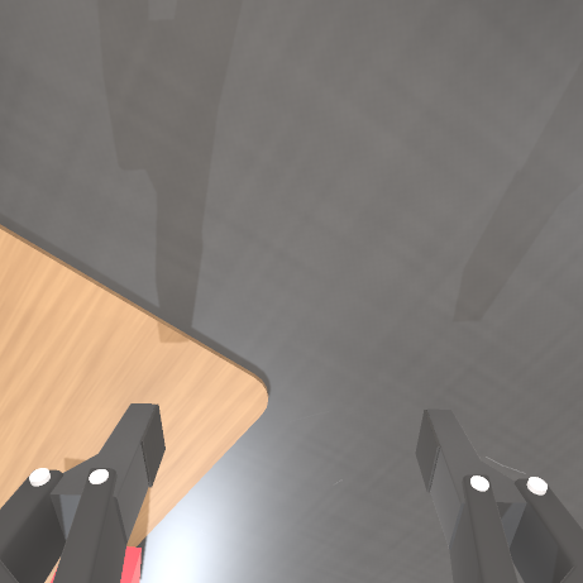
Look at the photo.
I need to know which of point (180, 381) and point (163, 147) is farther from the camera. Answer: point (180, 381)
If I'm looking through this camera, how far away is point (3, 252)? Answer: 0.139 meters
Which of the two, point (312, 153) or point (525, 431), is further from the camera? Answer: point (525, 431)
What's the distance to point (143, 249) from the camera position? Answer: 0.141 meters
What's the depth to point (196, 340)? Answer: 0.156 meters
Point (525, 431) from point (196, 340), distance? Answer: 0.136 meters
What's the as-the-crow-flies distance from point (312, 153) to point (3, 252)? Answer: 0.099 meters
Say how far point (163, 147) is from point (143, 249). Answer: 0.032 meters
